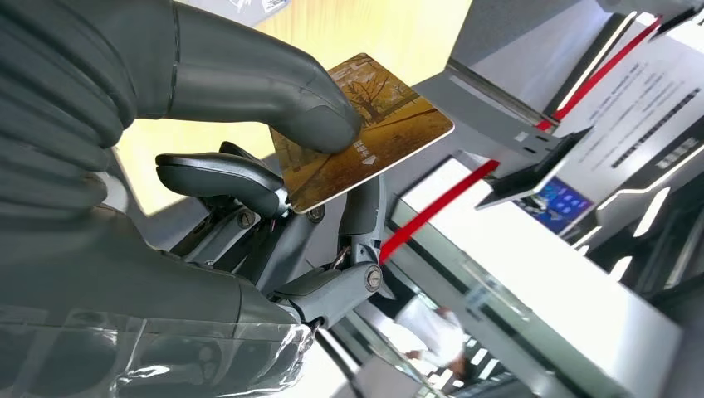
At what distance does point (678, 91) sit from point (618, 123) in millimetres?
983

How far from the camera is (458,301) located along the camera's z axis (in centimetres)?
391.1

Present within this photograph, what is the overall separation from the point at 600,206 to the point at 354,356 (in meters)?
6.72

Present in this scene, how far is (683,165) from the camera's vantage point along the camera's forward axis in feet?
21.08

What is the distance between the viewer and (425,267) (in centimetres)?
402.3

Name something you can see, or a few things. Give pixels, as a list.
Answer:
- golden room key card (390, 132)

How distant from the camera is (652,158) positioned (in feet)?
22.39

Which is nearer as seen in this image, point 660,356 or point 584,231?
point 660,356

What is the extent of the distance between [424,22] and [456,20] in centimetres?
9.9

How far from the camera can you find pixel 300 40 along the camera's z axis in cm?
41.0

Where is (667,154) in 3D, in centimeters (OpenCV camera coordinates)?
(590.8, -91.2, 661.6)

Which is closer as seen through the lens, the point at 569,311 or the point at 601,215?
the point at 569,311

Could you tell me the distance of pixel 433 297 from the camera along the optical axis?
4229mm

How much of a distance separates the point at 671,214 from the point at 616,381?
16.645 feet

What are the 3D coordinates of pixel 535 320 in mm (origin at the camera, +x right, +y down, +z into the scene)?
(1627, 1035, 3137)

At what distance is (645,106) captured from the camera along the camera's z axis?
6.50 m

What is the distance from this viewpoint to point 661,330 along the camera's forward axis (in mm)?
3231
